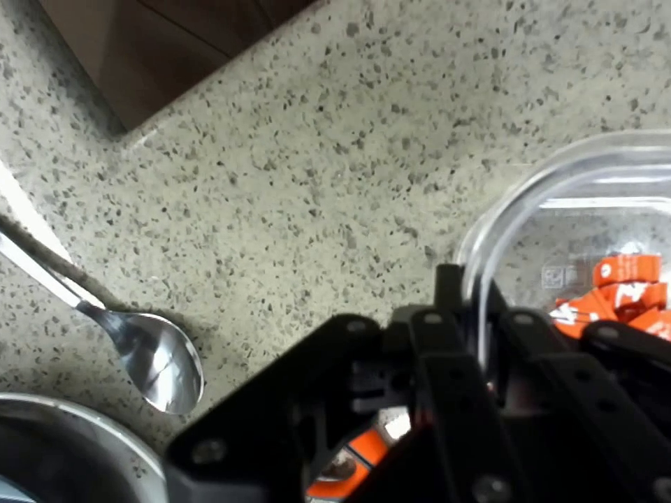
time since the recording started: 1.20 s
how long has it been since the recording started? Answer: 1.20 s
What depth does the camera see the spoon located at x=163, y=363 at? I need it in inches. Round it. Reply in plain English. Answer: From where the picture was taken, the spoon located at x=163, y=363 is about 10 inches away.
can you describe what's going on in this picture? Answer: a black gripper reaches in from the bottom over a speckled, pale countertop. on the right there's a clear plastic container with some small orange wrapped items in it, and on the left there's a shiny metal spoon. part of a round metal container shows in the bottom left corner.
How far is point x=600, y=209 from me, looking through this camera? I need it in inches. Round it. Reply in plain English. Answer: Point x=600, y=209 lies at roughly 9 inches from the camera.
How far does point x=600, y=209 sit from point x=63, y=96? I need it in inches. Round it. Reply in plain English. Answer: The 3D distance between point x=63, y=96 and point x=600, y=209 comes to 10 inches.
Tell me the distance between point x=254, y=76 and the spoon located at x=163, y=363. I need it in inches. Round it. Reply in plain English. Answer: The direct distance between point x=254, y=76 and the spoon located at x=163, y=363 works out to 6 inches.
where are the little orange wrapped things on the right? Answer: they're in the clear plastic container.
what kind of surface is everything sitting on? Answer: a pale speckled countertop
